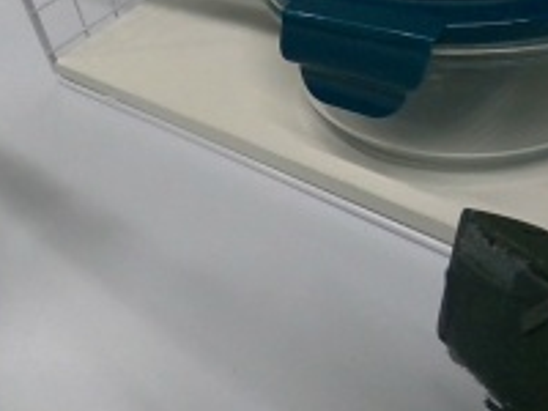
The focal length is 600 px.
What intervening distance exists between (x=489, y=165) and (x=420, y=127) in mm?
31

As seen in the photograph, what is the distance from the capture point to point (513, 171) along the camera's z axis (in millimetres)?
230

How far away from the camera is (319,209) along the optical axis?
0.246 m

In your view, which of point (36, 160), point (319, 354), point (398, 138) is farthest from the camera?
point (36, 160)

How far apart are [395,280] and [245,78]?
0.429 ft

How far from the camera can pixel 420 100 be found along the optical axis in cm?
21.0

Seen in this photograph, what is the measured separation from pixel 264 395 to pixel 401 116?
0.348ft

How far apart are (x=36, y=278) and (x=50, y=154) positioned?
84 millimetres

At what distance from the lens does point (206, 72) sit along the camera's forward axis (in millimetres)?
304

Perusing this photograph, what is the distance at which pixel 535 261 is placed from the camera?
0.267ft

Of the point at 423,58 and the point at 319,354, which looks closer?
the point at 423,58

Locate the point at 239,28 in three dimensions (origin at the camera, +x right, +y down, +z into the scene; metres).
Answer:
(-0.020, -0.097, 0.330)

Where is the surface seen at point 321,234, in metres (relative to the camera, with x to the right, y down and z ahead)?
(0.017, 0.011, 0.237)

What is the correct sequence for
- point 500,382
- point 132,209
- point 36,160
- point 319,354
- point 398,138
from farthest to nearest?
point 36,160 > point 132,209 > point 398,138 > point 319,354 > point 500,382

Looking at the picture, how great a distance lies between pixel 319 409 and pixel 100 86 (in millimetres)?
212

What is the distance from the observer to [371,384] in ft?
0.626

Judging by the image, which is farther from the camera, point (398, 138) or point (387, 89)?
point (398, 138)

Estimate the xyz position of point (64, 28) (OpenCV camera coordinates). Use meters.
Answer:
(-0.143, -0.122, 0.391)

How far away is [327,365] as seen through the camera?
0.196 metres

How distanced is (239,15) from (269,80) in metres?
0.072

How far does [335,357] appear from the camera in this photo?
0.650 ft

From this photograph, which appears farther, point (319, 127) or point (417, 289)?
point (319, 127)

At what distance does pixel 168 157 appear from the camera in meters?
0.281
